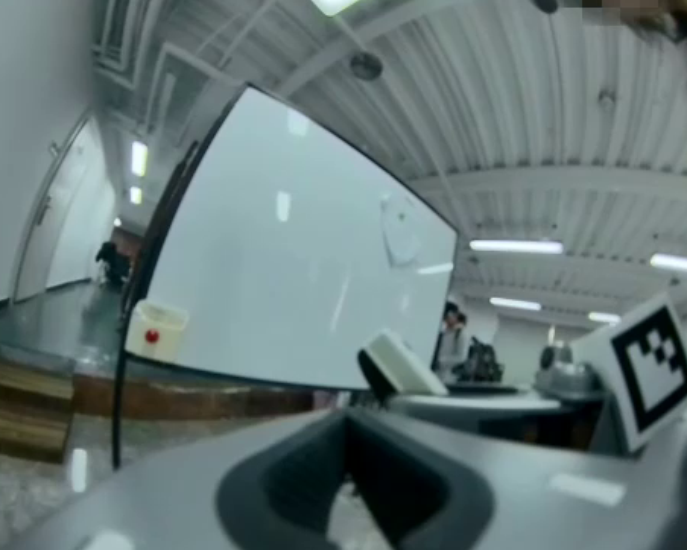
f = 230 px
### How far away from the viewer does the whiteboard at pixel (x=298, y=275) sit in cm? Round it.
72 cm

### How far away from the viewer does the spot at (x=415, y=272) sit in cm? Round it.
102 cm

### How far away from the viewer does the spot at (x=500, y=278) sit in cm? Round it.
452 cm

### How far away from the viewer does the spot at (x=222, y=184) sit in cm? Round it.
60 cm

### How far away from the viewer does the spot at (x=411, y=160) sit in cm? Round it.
242 cm

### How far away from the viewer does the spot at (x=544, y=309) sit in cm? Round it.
414 cm

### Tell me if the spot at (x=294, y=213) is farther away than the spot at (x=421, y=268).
no

